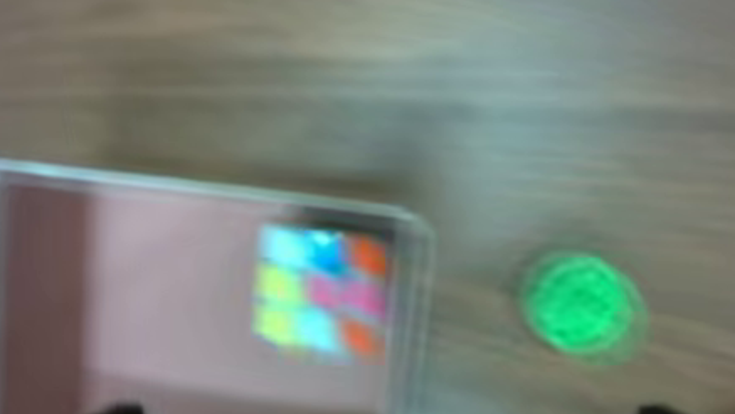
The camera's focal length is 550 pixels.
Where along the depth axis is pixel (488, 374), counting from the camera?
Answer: Roughly 30.9 centimetres.
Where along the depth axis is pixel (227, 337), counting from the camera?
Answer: Roughly 32.1 centimetres.
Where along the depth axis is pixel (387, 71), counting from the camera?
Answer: Roughly 30.2 centimetres.
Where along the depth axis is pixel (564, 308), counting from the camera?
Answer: Roughly 28.0 centimetres.
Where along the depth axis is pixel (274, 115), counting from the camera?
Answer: Roughly 31.0 centimetres.
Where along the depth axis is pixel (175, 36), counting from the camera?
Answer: Roughly 31.2 centimetres.
